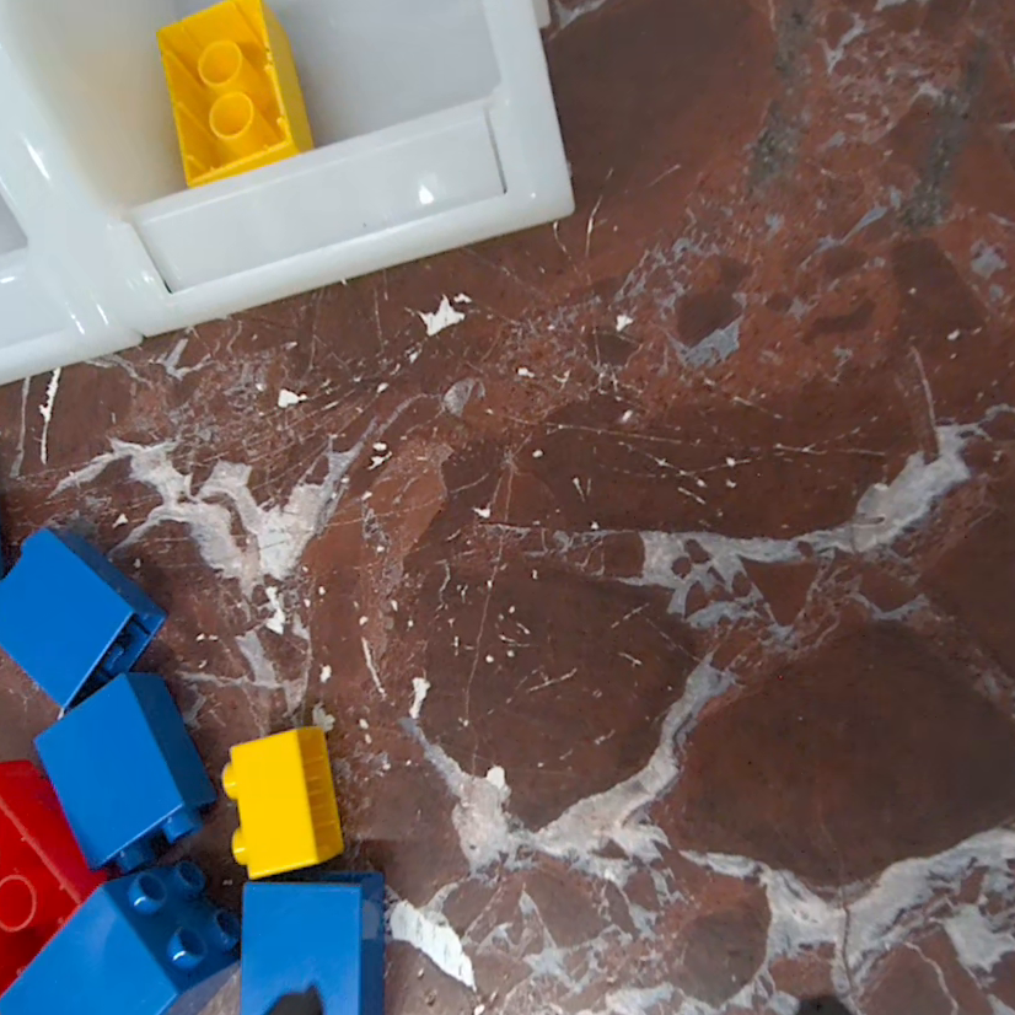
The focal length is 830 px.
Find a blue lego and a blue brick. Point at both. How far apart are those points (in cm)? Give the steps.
Blue lego: at (73, 622), depth: about 22.9 cm
Blue brick: at (310, 924), depth: about 20.5 cm
Offset in the image plane: about 9.9 cm
Depth offset = 22.9 - 20.5 = 2.4 cm
Total distance = sqrt(offset in the image plane^2 + depth offset^2) = sqrt(9.9^2 + 2.4^2) = 10.2 cm
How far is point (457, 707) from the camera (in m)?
0.22
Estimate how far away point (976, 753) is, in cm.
19.8
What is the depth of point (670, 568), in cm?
21.7
